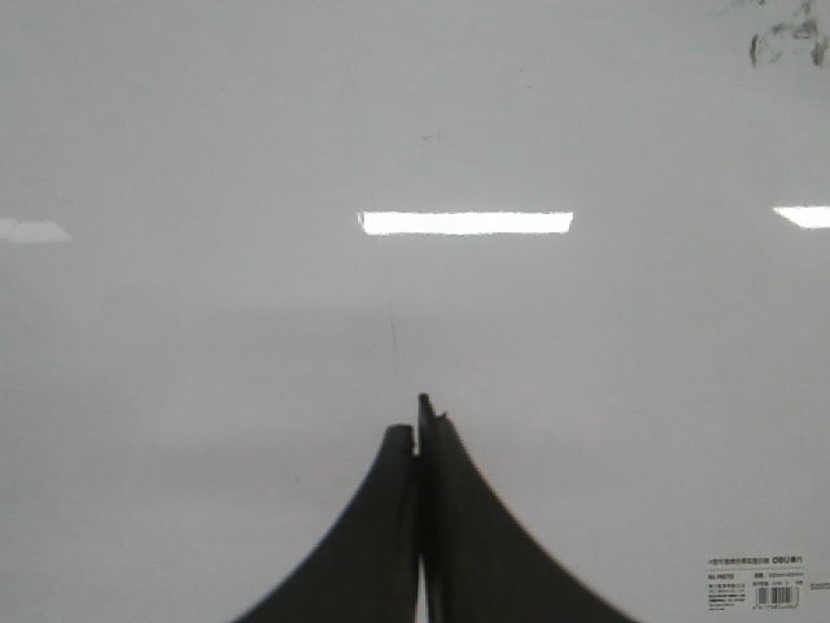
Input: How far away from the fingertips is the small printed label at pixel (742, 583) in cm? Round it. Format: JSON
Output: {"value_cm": 31}
